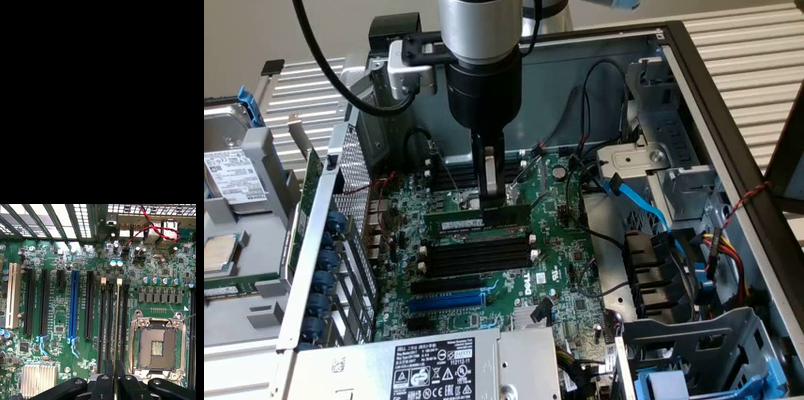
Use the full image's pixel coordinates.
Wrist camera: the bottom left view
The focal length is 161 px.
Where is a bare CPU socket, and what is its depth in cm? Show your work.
Pixel: (158, 345)
Endpoints: (156, 369), (158, 327)
Apparent size = √((158 - 156)² + (369 - 327)²) = 42 px
Physical size ≈ 5.7 cm
Depth = focal length · physical size / apparent size = 161 · 5.7 / 42 = 21.9 cm
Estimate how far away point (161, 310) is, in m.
0.22
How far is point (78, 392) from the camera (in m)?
0.09
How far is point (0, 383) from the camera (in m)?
0.22
